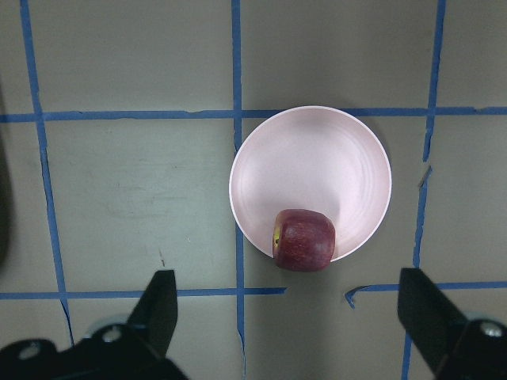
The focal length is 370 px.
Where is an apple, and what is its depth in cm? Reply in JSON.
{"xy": [303, 240], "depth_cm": 40.8}
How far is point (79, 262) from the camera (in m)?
0.49
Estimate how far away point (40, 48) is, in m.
0.43
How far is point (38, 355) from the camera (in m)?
0.09
